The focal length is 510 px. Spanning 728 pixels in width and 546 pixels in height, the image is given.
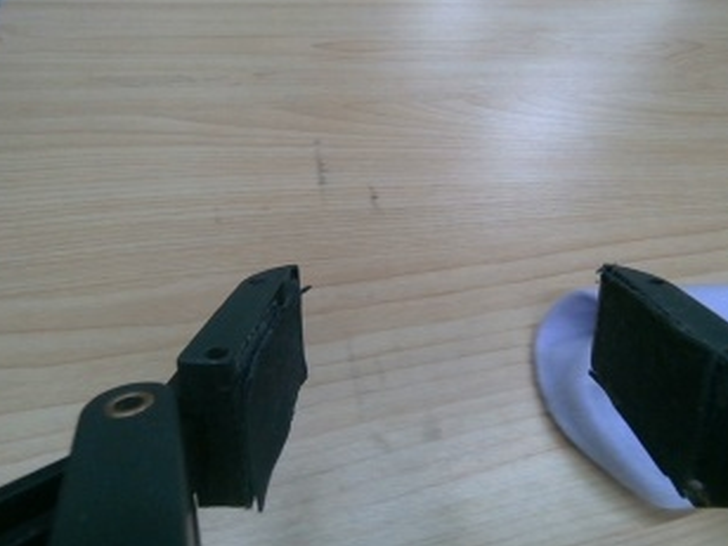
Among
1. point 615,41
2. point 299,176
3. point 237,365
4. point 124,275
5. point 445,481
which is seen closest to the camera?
point 237,365

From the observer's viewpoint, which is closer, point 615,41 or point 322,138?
point 322,138

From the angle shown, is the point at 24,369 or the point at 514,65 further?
the point at 514,65

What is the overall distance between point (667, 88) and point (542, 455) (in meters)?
0.244

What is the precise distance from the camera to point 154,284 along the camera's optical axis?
185mm

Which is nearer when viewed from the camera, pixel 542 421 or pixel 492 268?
pixel 542 421

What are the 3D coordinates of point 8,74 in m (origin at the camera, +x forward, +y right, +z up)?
(0.248, -0.165, 0.093)

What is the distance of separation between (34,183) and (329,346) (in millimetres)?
137

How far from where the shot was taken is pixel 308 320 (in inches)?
7.06

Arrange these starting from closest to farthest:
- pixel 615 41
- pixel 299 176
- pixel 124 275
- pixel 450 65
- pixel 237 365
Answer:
pixel 237 365
pixel 124 275
pixel 299 176
pixel 450 65
pixel 615 41

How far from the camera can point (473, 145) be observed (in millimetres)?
243

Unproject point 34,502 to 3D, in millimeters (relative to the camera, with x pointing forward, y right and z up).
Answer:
(64, -40, -28)

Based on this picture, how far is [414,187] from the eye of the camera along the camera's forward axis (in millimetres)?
223

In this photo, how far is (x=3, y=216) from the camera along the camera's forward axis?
0.198m

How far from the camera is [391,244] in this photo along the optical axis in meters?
0.203

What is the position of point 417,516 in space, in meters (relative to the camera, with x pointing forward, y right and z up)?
(0.144, 0.015, -0.069)

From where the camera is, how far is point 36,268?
18.5 cm

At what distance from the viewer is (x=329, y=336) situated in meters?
0.177

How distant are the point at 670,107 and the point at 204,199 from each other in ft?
0.834

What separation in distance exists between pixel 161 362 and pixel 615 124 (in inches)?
9.64

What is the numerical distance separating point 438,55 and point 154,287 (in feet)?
0.660

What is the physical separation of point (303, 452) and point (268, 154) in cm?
13.2

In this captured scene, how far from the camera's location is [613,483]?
15.3cm
